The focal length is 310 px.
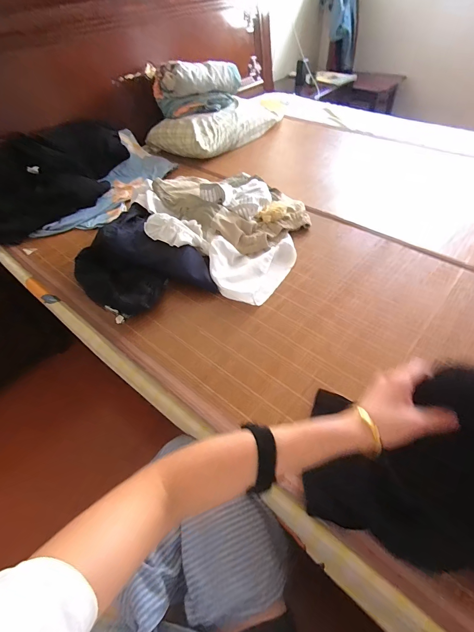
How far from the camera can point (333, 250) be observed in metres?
0.881

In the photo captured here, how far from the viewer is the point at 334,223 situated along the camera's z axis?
95.9 centimetres

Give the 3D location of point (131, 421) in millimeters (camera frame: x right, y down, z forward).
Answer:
(-465, 468, 1374)

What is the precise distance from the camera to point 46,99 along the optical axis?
3.999 feet

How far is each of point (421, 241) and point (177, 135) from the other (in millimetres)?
987

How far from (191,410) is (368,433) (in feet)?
1.129

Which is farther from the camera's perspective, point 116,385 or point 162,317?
point 116,385

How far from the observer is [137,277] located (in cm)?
78.7

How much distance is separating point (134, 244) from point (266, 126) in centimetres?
100.3

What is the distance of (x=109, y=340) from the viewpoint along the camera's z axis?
2.344 feet

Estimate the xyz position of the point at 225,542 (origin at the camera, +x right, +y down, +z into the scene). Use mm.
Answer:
(-18, 368, 506)

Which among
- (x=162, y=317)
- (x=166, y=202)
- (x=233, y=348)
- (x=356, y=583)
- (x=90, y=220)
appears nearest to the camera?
(x=356, y=583)

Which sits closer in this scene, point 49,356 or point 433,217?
point 433,217

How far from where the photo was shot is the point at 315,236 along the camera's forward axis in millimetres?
919

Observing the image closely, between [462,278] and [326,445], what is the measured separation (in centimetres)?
67.5

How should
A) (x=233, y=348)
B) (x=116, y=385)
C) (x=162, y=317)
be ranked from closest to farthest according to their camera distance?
(x=233, y=348)
(x=162, y=317)
(x=116, y=385)

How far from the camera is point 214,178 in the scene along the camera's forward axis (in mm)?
1242

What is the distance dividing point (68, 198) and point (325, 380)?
106.9cm

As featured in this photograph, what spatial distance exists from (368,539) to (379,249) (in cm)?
69.3

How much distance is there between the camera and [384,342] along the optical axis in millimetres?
677

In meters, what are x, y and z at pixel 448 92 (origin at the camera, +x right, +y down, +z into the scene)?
(1.431, -1.512, 2.109)

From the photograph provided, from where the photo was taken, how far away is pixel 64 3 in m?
1.125

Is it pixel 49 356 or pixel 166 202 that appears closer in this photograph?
pixel 166 202
